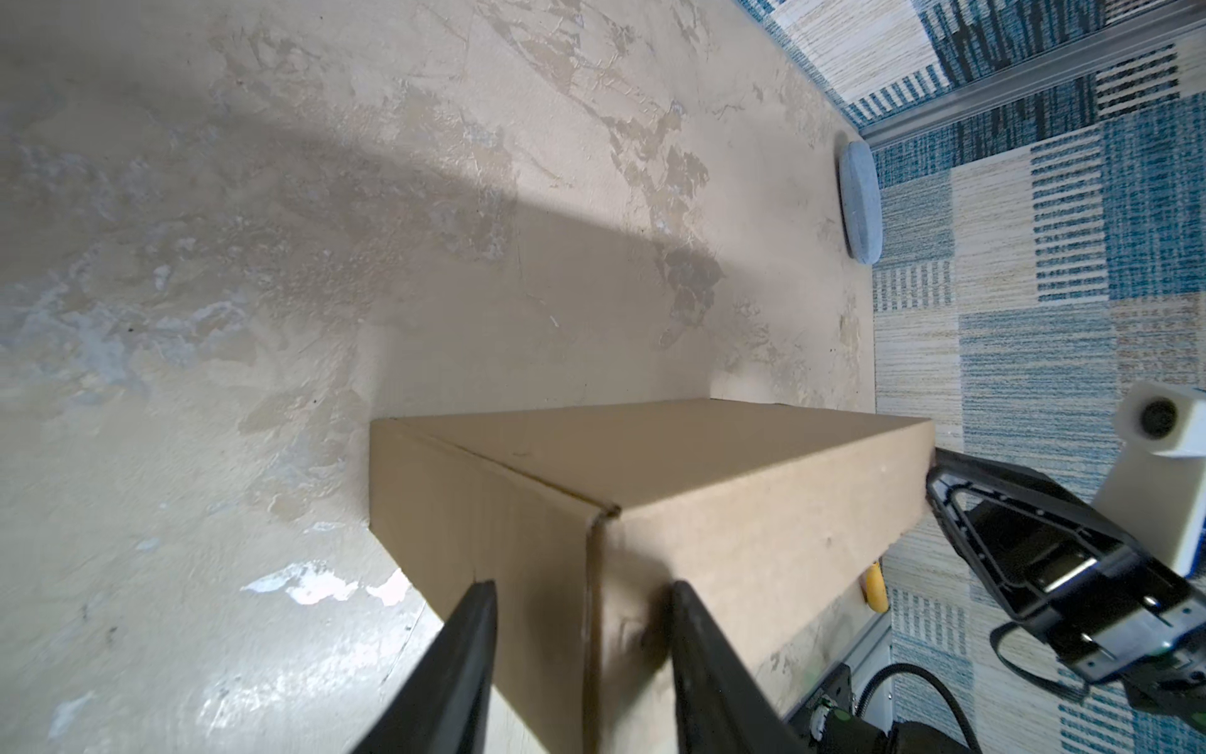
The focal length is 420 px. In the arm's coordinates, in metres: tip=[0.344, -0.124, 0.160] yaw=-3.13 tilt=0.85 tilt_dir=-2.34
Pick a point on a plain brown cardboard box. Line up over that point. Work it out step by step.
Plain brown cardboard box: at (584, 506)
Going straight down, the gripper lands at: (575, 607)
Error right in the image: about -0.006 m (measured parallel to the ground, though from here the point appears right of the landing spot)
Error up in the image: about 0.023 m
Image right, in the arm's axes = (cos(yaw), sin(yaw)) = (cos(-3.13), sin(-3.13)) = (-1.000, -0.012)
Image up, in the arm's axes = (-sin(yaw), cos(yaw)) = (0.012, -1.000)
Move = error right * image right + error up * image up = -0.006 * (-1.000, -0.012) + 0.023 * (0.012, -1.000) = (0.006, -0.023) m
New position = tip + move = (0.344, -0.124) + (0.006, -0.023) = (0.350, -0.147) m
Length of the move = sqrt(0.006^2 + (-0.023)^2) = 0.024 m
Lined up before moving (within 0.02 m)? 0.024 >= 0.02, so no
